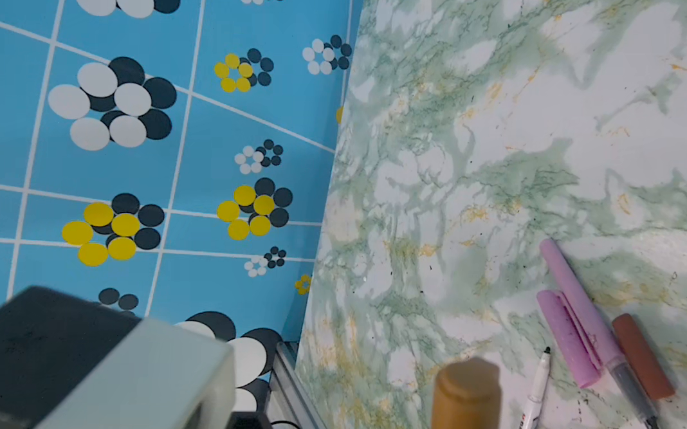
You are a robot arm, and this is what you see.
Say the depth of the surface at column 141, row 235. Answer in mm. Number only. 635
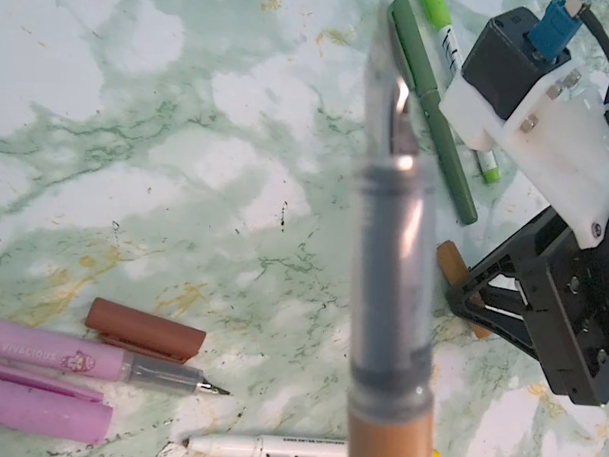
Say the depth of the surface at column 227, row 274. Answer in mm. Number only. 233
